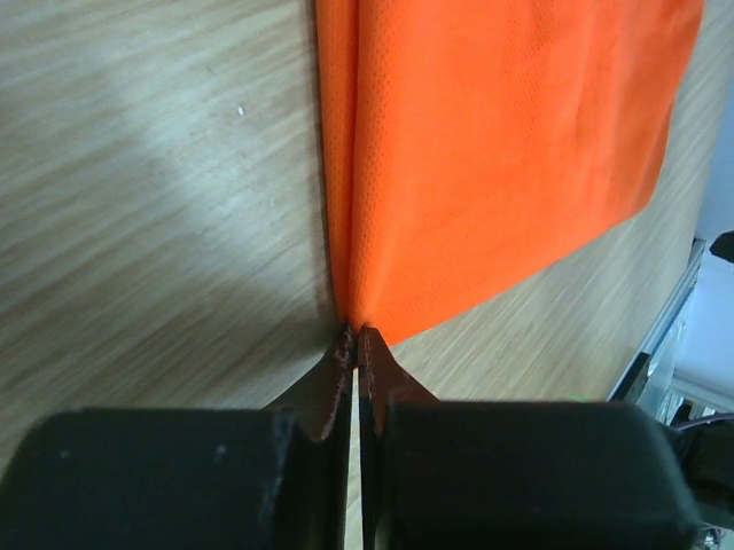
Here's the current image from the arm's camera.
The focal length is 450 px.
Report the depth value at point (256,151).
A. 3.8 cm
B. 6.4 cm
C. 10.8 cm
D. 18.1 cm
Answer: C.
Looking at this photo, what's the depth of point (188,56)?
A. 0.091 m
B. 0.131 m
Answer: A.
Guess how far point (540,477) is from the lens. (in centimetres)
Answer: 3.1 cm
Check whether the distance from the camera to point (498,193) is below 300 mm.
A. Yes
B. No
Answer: A.
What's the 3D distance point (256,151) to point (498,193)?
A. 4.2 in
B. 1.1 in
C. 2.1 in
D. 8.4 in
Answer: A.
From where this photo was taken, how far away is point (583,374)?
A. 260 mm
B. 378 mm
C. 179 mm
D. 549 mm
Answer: B.
